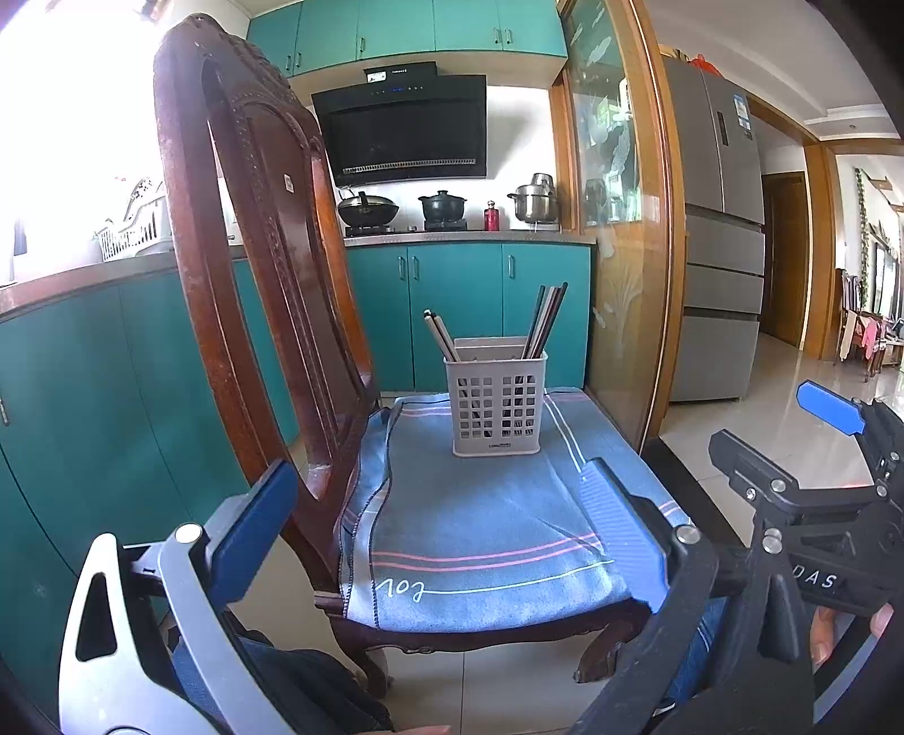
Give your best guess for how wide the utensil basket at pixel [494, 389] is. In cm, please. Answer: 13.5
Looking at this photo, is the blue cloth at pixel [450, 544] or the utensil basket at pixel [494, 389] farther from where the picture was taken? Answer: utensil basket
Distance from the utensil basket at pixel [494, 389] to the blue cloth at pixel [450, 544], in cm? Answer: 22.3
